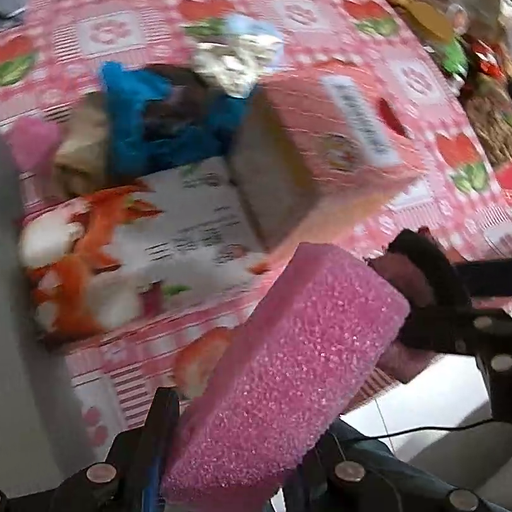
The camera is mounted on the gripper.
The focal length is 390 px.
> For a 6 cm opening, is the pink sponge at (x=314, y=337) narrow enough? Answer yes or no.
Yes.
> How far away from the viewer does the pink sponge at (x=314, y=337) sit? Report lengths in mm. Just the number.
84
